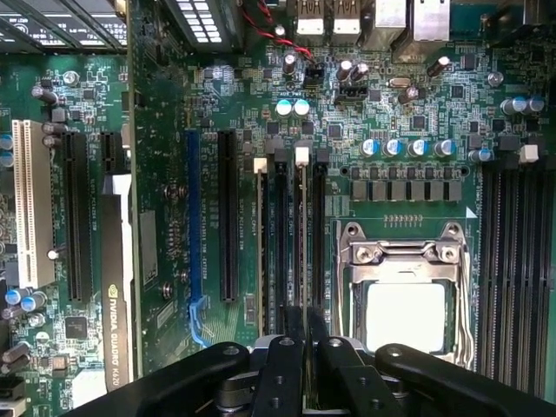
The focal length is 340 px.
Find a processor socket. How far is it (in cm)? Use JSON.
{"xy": [404, 304], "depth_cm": 18.4}
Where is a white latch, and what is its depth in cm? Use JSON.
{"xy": [301, 156], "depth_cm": 16.7}
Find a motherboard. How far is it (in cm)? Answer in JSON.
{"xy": [218, 96], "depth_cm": 18.4}
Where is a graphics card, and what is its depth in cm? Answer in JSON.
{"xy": [115, 287], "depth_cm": 11.9}
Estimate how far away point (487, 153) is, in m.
0.18
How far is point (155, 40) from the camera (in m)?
0.13
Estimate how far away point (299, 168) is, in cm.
17.6
